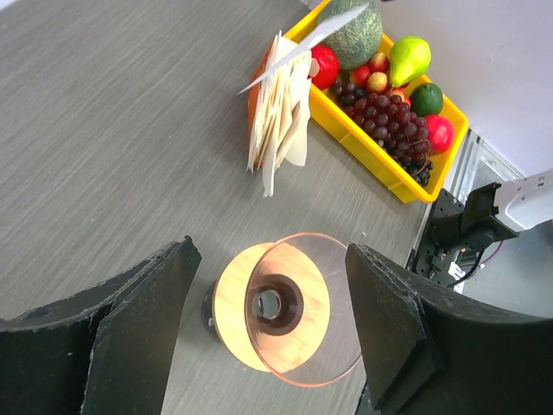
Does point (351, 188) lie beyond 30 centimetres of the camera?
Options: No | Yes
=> Yes
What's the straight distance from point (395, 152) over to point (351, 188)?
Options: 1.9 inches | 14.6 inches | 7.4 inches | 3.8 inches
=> 3.8 inches
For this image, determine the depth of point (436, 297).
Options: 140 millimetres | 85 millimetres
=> 85 millimetres
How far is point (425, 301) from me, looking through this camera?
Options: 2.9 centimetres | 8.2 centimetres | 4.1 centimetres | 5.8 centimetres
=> 8.2 centimetres
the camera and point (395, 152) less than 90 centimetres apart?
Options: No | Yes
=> Yes
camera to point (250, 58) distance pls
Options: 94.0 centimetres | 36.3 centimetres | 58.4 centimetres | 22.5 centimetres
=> 58.4 centimetres
